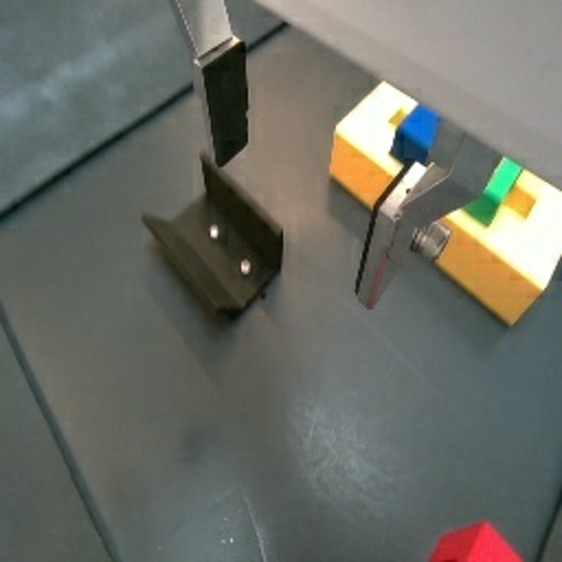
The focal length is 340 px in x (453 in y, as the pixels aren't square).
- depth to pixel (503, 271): 30.9 cm
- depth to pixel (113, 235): 38.2 cm
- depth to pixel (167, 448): 28.6 cm
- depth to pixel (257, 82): 50.2 cm
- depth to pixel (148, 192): 41.0 cm
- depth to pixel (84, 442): 28.8 cm
